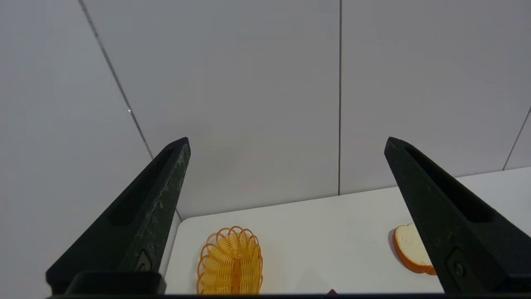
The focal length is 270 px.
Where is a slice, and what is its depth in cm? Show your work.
Position in the image: (412, 253)
Edges: (400, 226), (420, 273)
Apparent size = √((420 − 400)² + (273 − 226)²) = 51 px
Physical size ≈ 8.8 cm
Depth = focal length × physical size ÷ apparent size = 270 × 8.8 ÷ 51 = 46.6 cm
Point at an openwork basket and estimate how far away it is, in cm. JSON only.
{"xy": [229, 266], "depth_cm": 51.9}
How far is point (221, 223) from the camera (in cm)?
62.9
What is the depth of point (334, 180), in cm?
64.2
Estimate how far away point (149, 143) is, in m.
0.55
